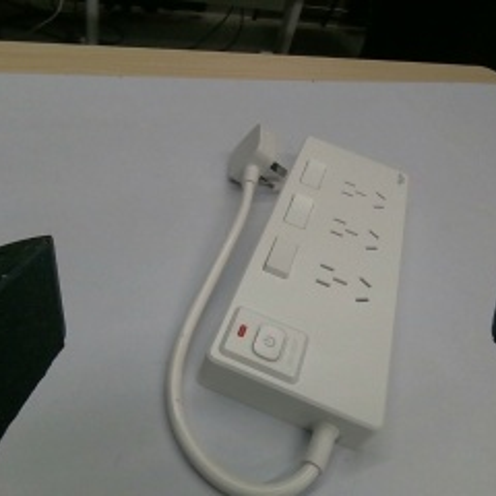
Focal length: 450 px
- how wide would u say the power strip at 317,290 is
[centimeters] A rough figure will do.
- roughly 8cm
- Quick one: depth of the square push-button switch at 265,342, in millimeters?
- roughly 212mm
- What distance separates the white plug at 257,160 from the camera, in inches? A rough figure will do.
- roughly 12in
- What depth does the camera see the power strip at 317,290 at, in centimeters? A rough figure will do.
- roughly 24cm
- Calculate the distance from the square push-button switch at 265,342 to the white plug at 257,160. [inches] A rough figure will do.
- roughly 6in
